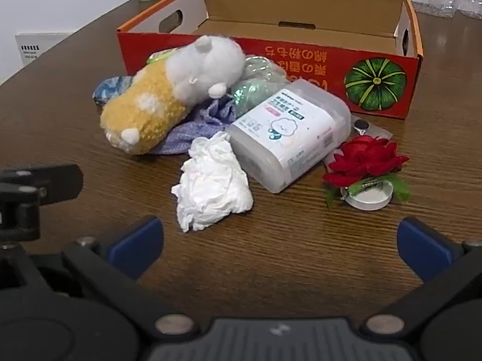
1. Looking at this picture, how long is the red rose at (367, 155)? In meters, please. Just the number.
0.051
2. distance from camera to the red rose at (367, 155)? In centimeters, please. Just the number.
24.6
